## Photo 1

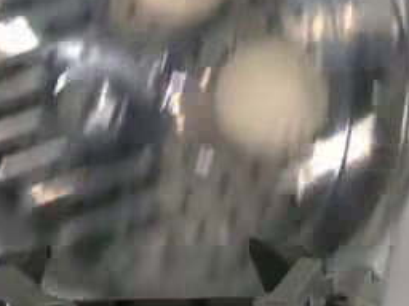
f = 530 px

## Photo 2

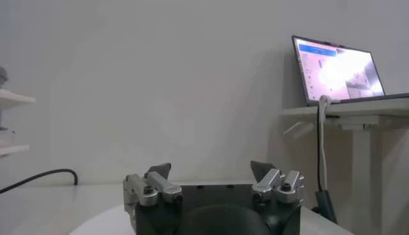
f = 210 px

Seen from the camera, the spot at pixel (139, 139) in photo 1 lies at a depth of 34.2 cm.
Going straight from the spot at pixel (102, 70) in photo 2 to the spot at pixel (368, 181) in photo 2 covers 74.9 cm.
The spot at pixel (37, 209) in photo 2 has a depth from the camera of 37.6 cm.
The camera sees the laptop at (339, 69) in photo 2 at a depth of 75.3 cm.
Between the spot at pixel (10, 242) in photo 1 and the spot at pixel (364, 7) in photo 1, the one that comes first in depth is the spot at pixel (10, 242) in photo 1.
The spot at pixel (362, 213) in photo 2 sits 53.9 cm from the camera.
